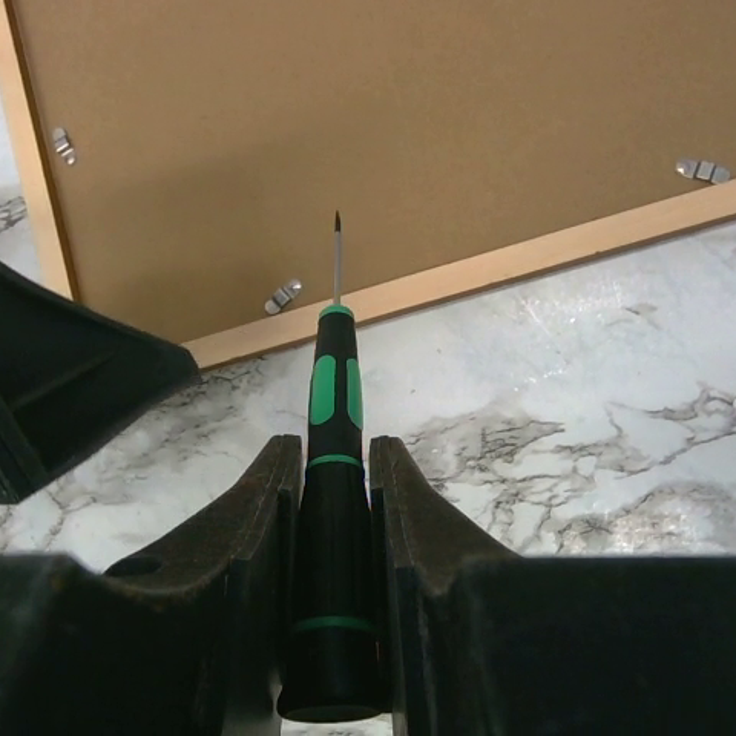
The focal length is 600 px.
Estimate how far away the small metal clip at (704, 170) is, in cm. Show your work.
Real size ~ 2.3 cm
Opposite edges: (676, 165), (730, 176)
Size in pixels = sqrt((730 - 676)**2 + (176 - 165)**2) = 55 px
Depth = focal length * real size / size in pixels = 600 * 2.3 / 55 = 25.1 cm
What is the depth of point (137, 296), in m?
0.319
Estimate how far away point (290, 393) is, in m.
0.316
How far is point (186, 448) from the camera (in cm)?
32.6
